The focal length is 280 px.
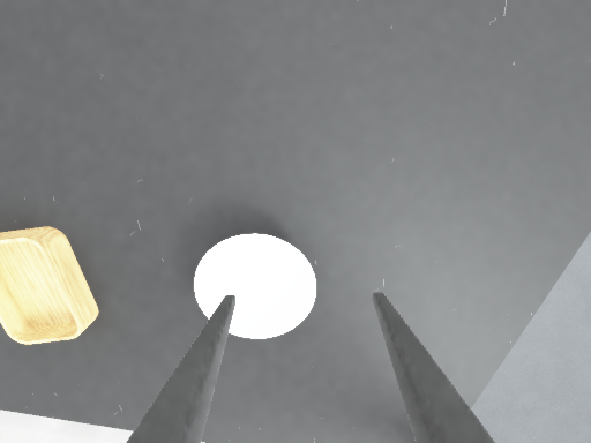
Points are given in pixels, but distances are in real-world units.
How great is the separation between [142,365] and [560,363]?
1960 mm

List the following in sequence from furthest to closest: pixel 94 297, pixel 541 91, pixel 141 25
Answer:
pixel 94 297, pixel 541 91, pixel 141 25

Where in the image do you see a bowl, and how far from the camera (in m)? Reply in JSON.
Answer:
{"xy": [256, 284], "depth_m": 0.322}

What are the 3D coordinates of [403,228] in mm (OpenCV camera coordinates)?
(117, 8, 307)

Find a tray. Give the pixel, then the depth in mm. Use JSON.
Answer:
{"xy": [37, 290], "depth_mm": 320}

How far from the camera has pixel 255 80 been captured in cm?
25.5

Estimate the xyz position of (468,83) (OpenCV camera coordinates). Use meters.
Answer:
(0.157, -0.126, 0.259)

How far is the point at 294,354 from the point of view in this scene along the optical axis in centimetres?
36.3

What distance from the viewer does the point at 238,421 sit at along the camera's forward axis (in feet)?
1.322

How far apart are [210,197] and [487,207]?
11.43 inches

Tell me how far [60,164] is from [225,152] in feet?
0.529

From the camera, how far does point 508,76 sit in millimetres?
258

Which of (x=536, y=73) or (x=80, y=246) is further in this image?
(x=80, y=246)

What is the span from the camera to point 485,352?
36.9 cm

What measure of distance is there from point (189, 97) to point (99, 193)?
0.135 metres

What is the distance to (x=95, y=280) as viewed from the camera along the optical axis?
32.1 centimetres

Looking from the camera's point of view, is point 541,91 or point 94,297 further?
point 94,297

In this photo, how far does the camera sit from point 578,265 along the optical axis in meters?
1.251

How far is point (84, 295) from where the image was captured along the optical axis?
1.038 ft
